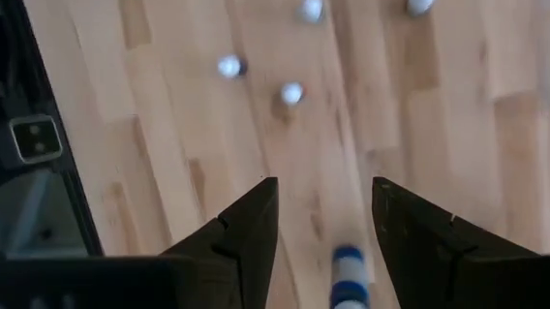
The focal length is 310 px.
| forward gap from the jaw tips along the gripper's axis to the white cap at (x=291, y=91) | 17.4 centimetres |
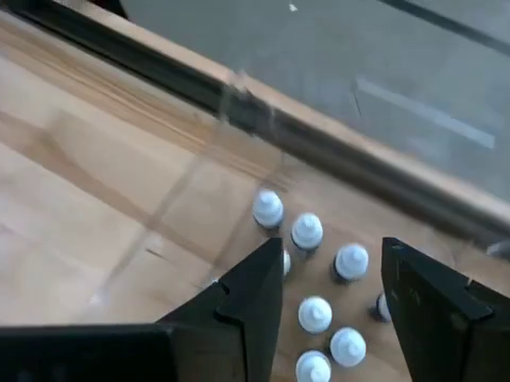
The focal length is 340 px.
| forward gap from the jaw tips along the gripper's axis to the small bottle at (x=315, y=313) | 4.9 centimetres |
